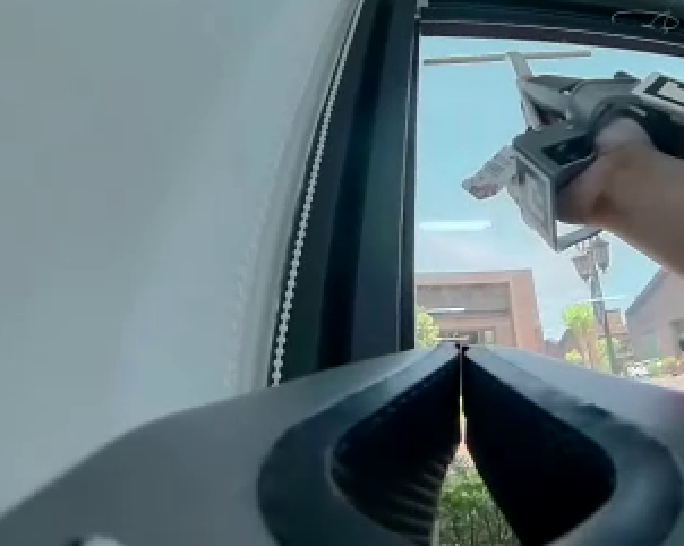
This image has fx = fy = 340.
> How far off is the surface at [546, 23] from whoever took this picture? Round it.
12 in
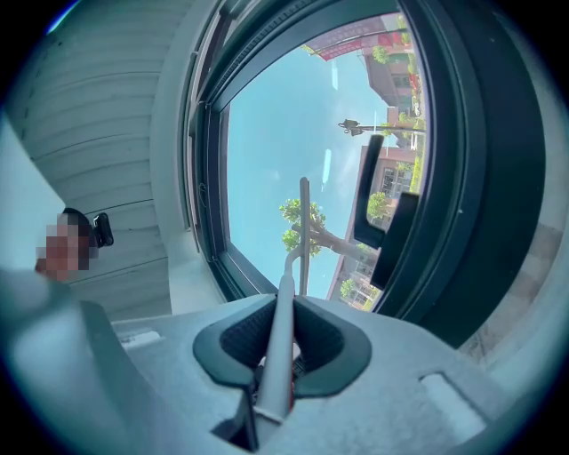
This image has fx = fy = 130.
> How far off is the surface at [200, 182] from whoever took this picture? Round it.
21 in
